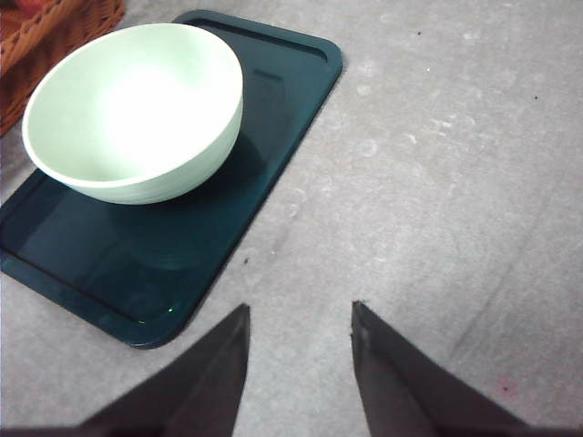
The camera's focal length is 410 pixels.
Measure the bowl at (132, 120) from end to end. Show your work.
Physical size ≈ 12.6 cm
Endpoints: (25, 113), (241, 113)
Size in pixels = 241 - 25 = 216 px
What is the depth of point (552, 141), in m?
0.28
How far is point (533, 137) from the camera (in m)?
0.28
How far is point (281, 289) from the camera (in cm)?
24.6
